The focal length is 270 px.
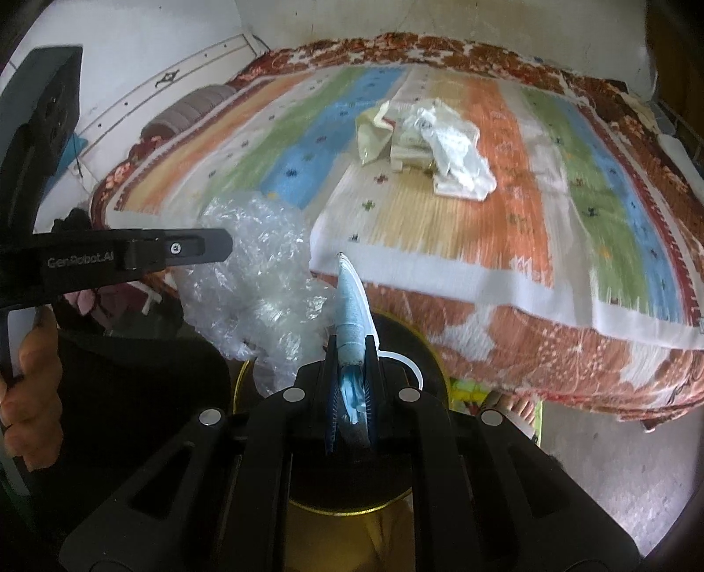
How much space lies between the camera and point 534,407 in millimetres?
394

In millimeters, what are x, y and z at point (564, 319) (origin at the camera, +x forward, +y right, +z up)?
(216, 227, -43)

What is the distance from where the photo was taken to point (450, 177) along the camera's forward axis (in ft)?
0.98

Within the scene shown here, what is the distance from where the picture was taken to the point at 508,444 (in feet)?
0.17

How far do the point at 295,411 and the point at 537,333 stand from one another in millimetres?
268

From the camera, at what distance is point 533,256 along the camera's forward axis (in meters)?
0.25

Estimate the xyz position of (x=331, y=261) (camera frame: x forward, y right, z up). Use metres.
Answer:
(0.299, -0.020, 0.019)

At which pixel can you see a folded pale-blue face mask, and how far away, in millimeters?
[350, 304], 120 millimeters

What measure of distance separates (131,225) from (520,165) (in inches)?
30.45

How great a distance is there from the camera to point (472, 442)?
6.0 cm

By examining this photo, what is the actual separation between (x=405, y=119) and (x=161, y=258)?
0.36m

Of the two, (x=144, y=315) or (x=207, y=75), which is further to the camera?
(x=207, y=75)

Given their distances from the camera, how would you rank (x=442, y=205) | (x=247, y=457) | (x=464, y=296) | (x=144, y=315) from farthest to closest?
(x=144, y=315), (x=442, y=205), (x=464, y=296), (x=247, y=457)

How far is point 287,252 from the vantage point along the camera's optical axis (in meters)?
0.16

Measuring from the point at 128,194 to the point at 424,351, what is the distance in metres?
0.75

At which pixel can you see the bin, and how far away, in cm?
(423, 352), 28.3 cm

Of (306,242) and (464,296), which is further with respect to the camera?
(464,296)

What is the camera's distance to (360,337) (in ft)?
0.36

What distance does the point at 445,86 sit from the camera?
561mm
